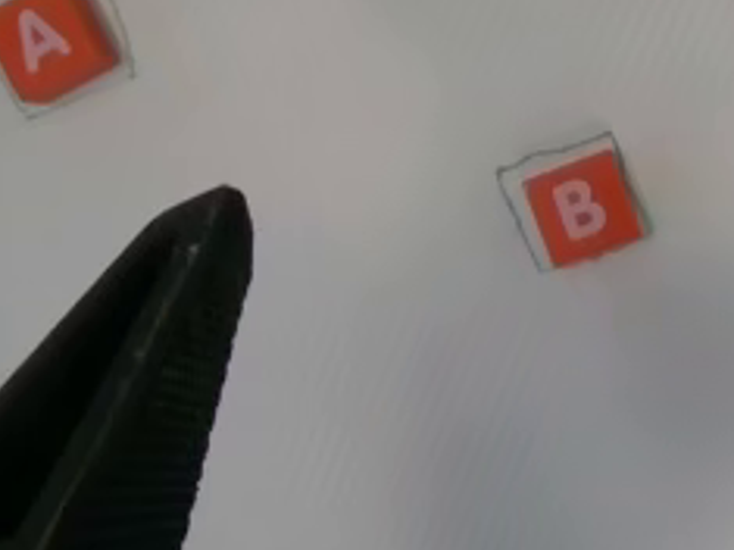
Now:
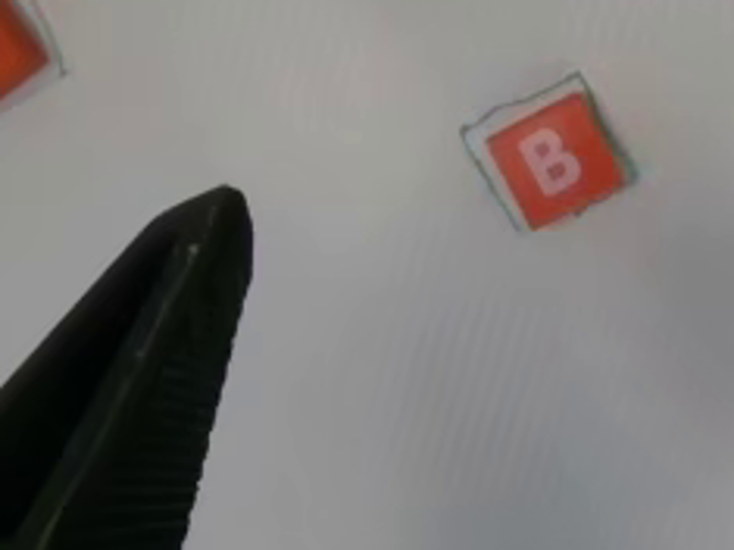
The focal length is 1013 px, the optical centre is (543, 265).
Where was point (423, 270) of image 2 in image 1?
[447, 295]
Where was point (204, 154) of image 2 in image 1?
[252, 162]
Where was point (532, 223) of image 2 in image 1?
[554, 262]
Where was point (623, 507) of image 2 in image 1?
[605, 534]
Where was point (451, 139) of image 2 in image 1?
[486, 178]
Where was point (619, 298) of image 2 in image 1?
[624, 340]
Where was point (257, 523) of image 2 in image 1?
[260, 516]
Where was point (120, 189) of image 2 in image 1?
[172, 188]
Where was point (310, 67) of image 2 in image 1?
[366, 98]
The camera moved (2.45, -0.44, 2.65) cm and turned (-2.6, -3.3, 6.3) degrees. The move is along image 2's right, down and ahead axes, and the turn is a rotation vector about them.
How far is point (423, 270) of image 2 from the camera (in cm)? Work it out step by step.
Match in image 1: (447, 295)
Lens distortion: small
With the camera's turn undone = (447, 295) rotated by (2.6, 3.3, -6.3) degrees = (507, 256)
Shift in x = 507 - 423 = 84 px
Pixels from centre = 507 - 543 = -36 px
Depth = (focal length * move right - pixels from centre * move ahead) / shift = (1013 * 2.45 - (-36) * 2.65) / 84 = (2481.85 - (-95.4)) / 84 = 2577.25 / 84 = 30.7 cm
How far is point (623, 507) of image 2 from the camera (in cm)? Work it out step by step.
Match in image 1: (605, 534)
Lens distortion: small
With the camera's turn undone = (605, 534) rotated by (2.6, 3.3, -6.3) degrees = (689, 475)
Shift in x = 689 - 623 = 66 px
Pixels from centre = 689 - 543 = 146 px
Depth = (focal length * move right - pixels from centre * move ahead) / shift = (1013 * 2.45 - 146 * 2.65) / 66 = (2481.85 - 386.9) / 66 = 2094.95 / 66 = 31.7 cm
